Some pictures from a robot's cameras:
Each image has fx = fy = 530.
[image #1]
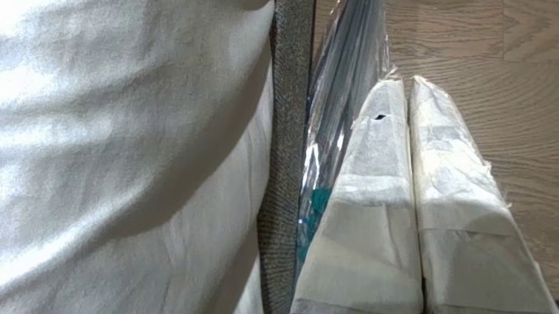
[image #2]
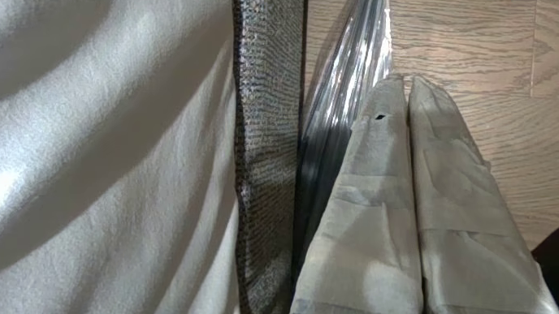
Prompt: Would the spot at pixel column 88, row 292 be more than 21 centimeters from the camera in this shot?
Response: no

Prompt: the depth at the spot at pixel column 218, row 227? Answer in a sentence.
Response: Its depth is about 26.8 centimeters.

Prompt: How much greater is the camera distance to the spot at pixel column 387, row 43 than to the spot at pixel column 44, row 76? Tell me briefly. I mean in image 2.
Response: 45.0 centimeters, approximately.

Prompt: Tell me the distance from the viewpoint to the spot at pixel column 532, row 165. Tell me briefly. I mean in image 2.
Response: 59.1 centimeters from the camera.

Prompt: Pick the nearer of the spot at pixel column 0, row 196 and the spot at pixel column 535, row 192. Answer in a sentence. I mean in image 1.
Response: The closer one is the spot at pixel column 0, row 196.

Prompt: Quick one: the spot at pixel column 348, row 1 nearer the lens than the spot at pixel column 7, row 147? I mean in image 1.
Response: no

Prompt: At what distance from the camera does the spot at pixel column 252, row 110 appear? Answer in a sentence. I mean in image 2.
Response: It's about 32.7 centimeters away.

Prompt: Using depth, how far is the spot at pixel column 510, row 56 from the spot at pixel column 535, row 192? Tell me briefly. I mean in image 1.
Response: 18.9 centimeters or so.

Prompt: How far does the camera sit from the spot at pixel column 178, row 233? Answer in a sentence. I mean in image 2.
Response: The spot at pixel column 178, row 233 sits about 21.1 centimeters away.

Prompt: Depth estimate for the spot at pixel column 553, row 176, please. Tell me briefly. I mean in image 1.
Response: Maybe 65.9 centimeters.

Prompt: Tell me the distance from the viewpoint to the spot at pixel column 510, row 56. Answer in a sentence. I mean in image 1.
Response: It's 68.7 centimeters away.

